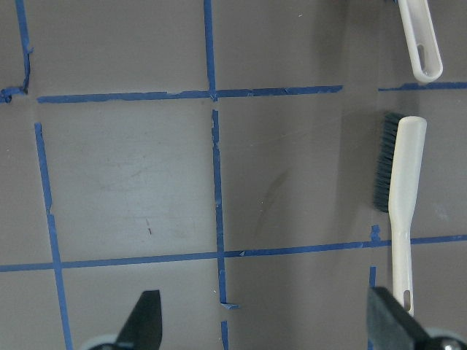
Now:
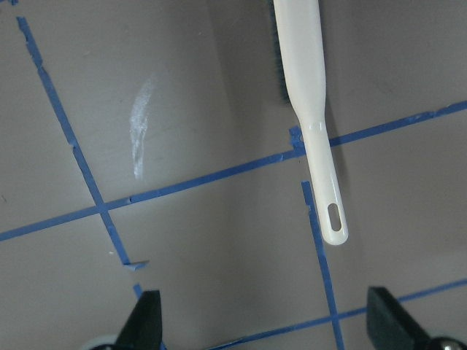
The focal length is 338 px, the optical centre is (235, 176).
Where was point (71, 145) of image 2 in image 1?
[216, 202]
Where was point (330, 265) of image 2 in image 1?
hidden
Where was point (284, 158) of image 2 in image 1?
[363, 246]
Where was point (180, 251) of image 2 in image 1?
[267, 301]
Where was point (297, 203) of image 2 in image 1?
[363, 281]
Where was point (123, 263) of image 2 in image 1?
[221, 302]
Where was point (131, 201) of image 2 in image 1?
[243, 254]
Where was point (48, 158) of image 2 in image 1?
[196, 209]
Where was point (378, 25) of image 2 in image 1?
[446, 171]
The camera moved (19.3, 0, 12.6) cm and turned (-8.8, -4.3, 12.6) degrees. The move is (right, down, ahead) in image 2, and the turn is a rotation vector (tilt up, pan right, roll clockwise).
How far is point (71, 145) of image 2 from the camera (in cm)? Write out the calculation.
Same point in image 1: (216, 202)
Lens distortion: small
With the camera's turn undone = (216, 202) rotated by (8.8, 4.3, -12.6) degrees = (242, 151)
Shift in x = 242 - 71 = 171 px
Pixels from centre = 242 - 235 = 7 px
Depth = (focal length * move right - pixels from centre * move ahead) / shift = (338 * 19.3 - 7 * 12.6) / 171 = (6523.4 - 88.2) / 171 = 6435.2 / 171 = 37.6 cm
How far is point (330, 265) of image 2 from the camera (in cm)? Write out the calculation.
Same point in image 1: hidden, so can't triangulate
Depth by eye ≈ 44.5 cm
